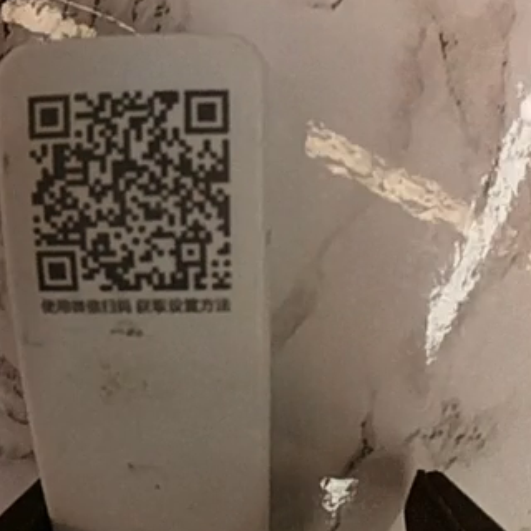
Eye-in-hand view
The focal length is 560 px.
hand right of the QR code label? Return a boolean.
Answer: true
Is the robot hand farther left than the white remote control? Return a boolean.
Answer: false
